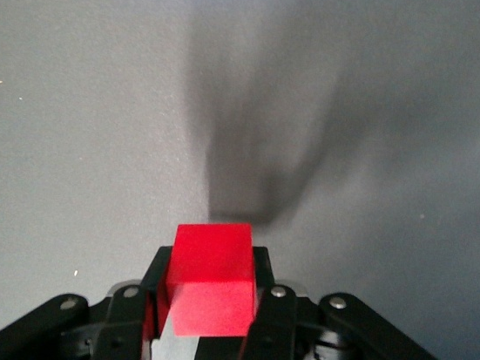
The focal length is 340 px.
Could you tell me the width of the red cube (centimetres)?
=> 3.5
Tell me the distance from the camera to the red cube. Report lengths in centimetres.
=> 13.0
